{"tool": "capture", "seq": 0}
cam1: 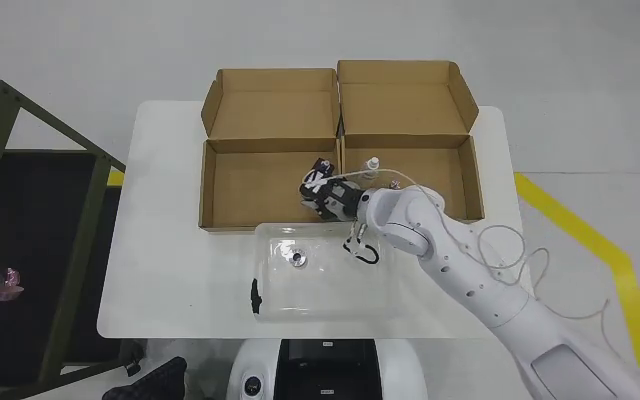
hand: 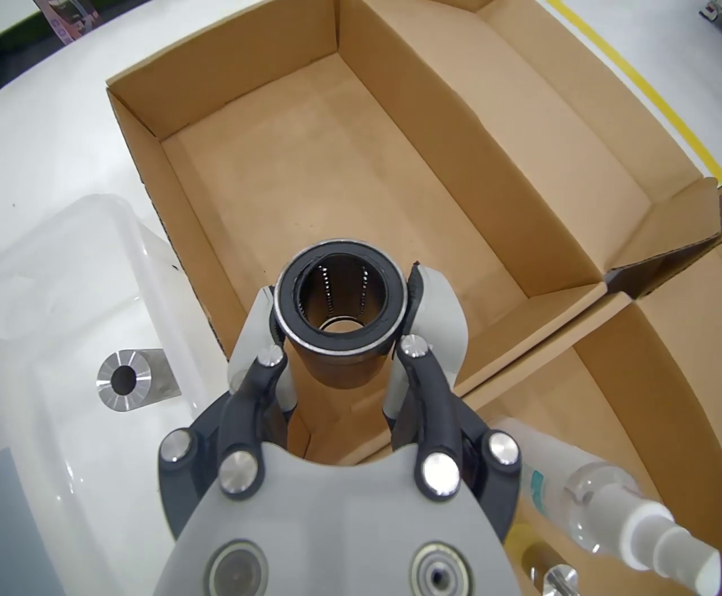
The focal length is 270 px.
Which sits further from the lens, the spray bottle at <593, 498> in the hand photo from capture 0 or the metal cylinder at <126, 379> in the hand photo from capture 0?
the metal cylinder
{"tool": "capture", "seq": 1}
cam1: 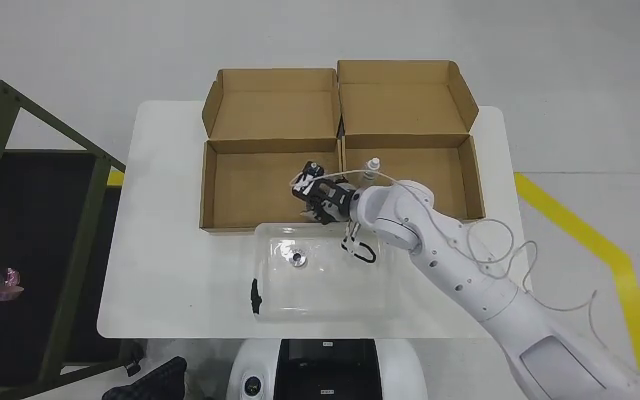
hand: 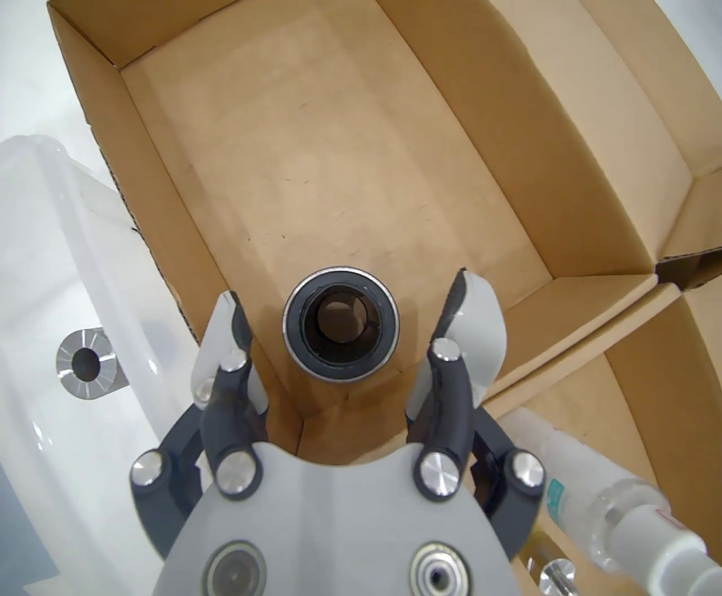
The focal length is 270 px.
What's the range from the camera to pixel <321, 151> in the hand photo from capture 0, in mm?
245 mm
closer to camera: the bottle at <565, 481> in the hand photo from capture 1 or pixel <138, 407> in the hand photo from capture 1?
the bottle at <565, 481> in the hand photo from capture 1
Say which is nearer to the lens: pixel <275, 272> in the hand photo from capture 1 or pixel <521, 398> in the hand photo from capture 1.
pixel <521, 398> in the hand photo from capture 1
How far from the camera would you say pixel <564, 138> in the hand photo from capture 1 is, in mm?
131 mm
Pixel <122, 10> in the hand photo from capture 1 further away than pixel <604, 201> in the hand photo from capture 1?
yep
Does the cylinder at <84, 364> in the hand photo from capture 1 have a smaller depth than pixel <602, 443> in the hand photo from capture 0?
yep
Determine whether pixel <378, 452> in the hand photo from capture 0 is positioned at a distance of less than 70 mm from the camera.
nope
